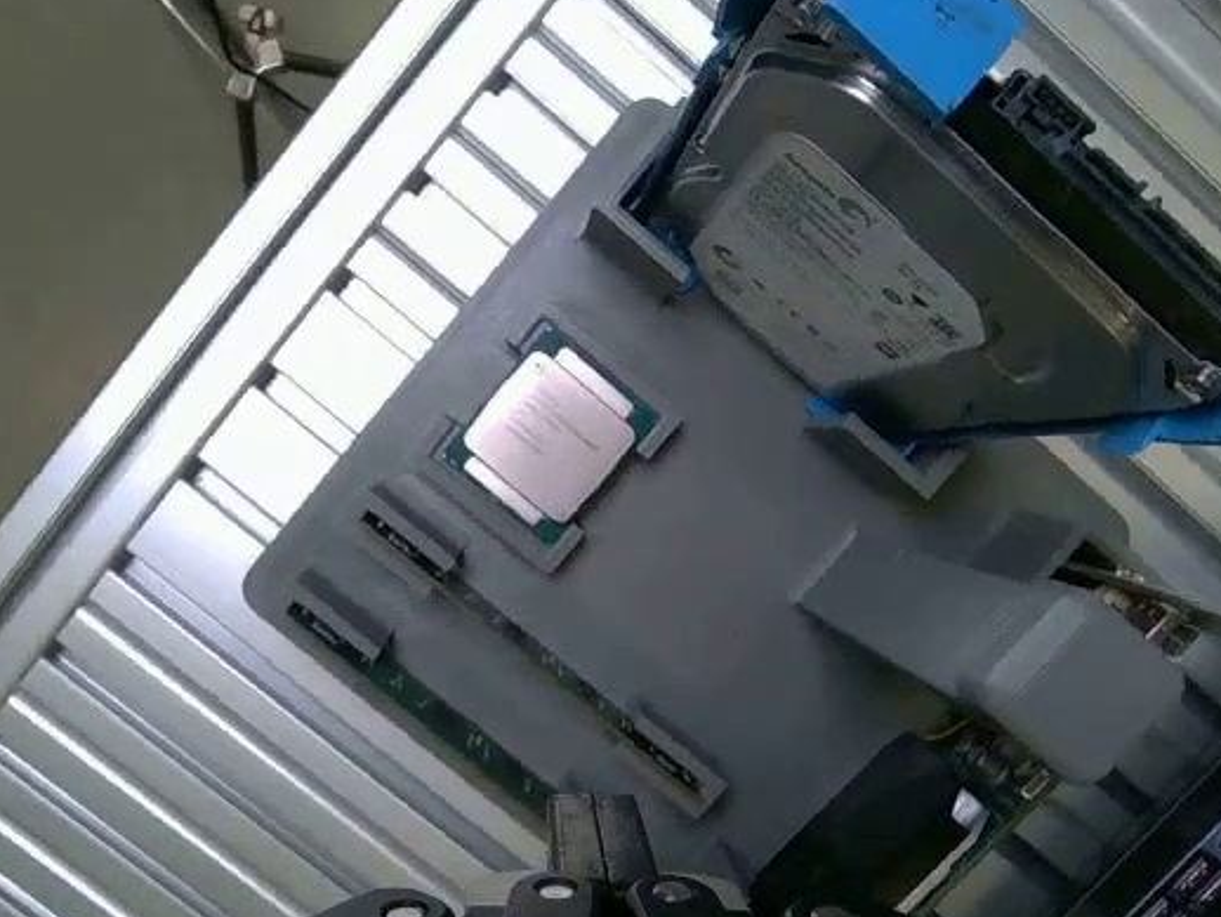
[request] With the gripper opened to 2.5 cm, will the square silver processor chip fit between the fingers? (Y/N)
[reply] N.
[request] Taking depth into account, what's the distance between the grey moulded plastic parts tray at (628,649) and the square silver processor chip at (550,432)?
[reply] 7.7 cm.
